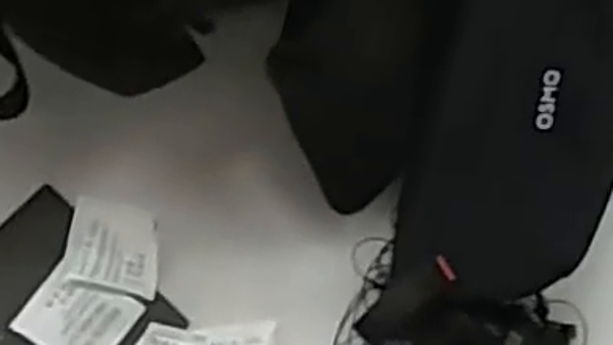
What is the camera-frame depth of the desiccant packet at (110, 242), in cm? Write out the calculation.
Edge pixels: (66, 241), (159, 261)
True size across the view ~ 4.1 cm
Size in pixels = sqrt((159 - 66)**2 + (261 - 241)**2) = 95 px
Focal length ~ 950 px
Distance from the camera = focal length * true size / size in pixels = 950 * 4.1 / 95 = 41.0 cm
